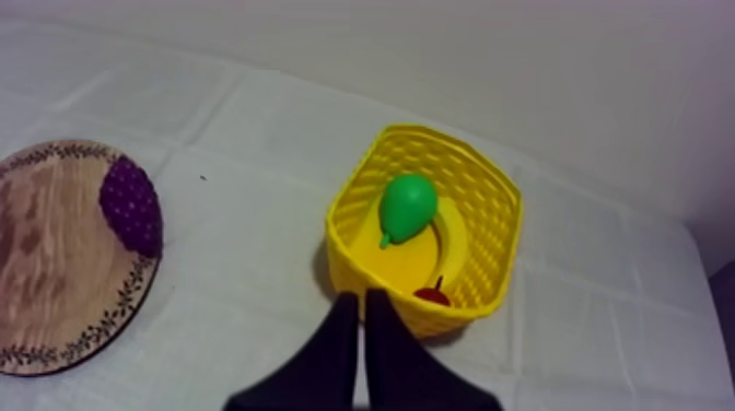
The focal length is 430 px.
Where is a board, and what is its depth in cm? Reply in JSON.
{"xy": [48, 268], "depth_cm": 34.5}
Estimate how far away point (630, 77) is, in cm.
54.7
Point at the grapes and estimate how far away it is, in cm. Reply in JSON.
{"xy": [131, 203], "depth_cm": 36.4}
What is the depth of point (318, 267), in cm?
44.5
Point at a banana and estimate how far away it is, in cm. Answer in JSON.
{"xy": [448, 239], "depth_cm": 48.1}
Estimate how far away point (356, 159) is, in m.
0.556
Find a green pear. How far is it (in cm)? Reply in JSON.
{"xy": [405, 209], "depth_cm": 46.7}
